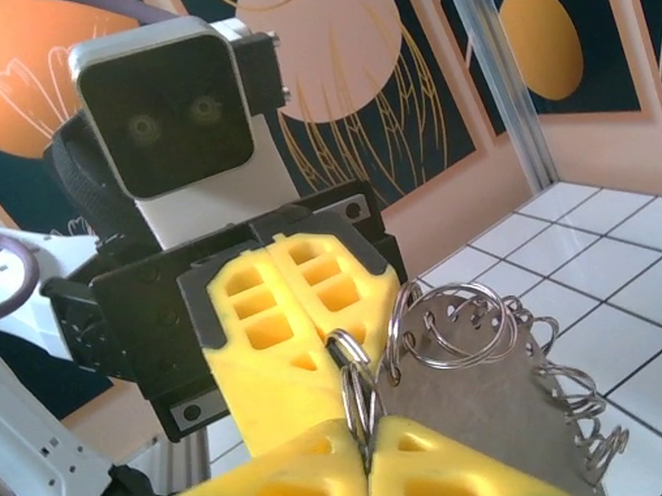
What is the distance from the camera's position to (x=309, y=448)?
0.08 metres

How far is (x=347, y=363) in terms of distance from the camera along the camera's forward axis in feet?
0.35

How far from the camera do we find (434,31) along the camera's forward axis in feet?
2.68

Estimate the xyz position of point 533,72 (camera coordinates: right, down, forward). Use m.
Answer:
(0.321, -0.278, 0.801)

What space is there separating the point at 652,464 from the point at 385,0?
700 millimetres

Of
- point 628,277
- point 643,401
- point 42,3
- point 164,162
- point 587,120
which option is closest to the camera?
point 164,162

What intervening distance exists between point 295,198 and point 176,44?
0.07 meters

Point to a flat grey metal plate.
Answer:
[495, 391]

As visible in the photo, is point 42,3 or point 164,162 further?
point 42,3

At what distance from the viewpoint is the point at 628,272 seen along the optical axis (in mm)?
575

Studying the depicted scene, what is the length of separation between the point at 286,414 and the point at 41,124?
28.58 inches

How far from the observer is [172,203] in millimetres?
167

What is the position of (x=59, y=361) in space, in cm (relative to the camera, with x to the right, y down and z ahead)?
(-39.8, 16.7, 76.8)

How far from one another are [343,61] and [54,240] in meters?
0.57

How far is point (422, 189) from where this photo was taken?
86.6 centimetres

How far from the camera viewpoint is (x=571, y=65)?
2.372 ft

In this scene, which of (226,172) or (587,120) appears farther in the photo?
(587,120)

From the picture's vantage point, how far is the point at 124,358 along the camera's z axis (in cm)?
16.2
